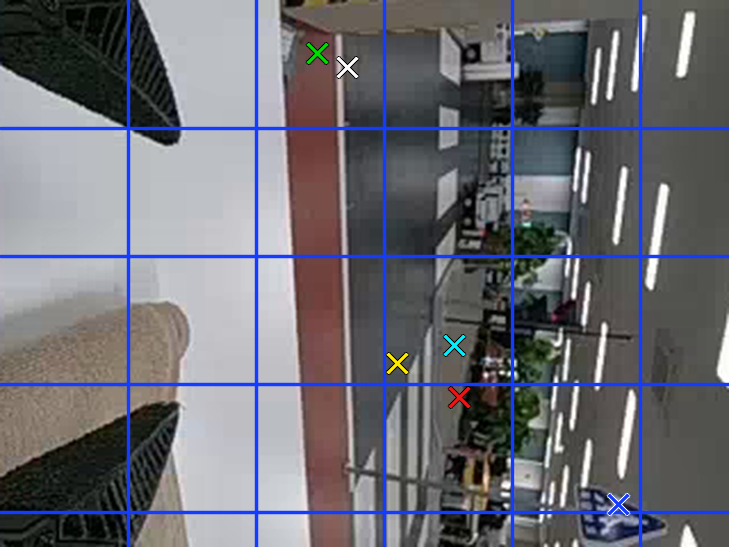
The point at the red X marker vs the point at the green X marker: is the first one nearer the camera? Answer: no
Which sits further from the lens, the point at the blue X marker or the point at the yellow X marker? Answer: the point at the yellow X marker
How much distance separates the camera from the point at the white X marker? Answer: 3.17 metres
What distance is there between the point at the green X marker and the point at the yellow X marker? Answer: 3.17 metres
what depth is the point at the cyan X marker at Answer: 8.75 metres
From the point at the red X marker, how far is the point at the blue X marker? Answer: 7.02 metres
